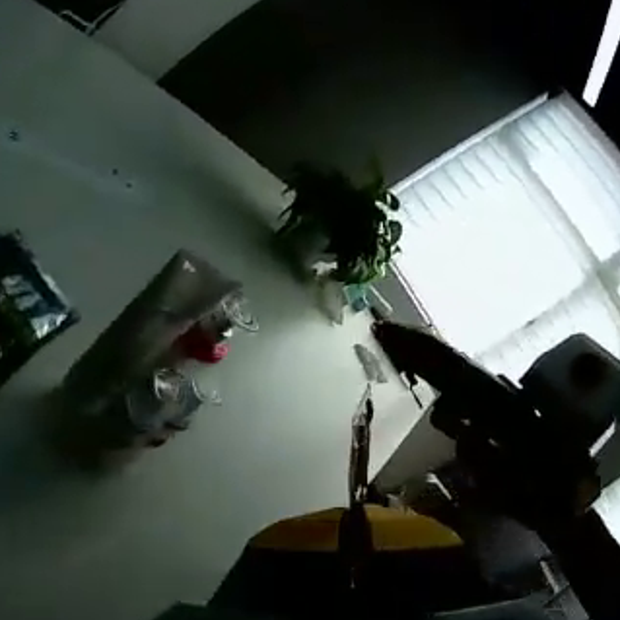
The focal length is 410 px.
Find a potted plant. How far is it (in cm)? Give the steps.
Position in the image: (339, 224)
Edge pixels: (336, 280), (345, 173)
Size in pixels = sqrt((345 - 336)**2 + (280 - 173)**2) = 107 px
Actual size ~ 30.4 cm
Depth = focal length * actual size / size in pixels = 410 * 30.4 / 107 = 116.5 cm
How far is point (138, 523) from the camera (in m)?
0.28
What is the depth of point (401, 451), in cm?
245.6
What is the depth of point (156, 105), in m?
0.87
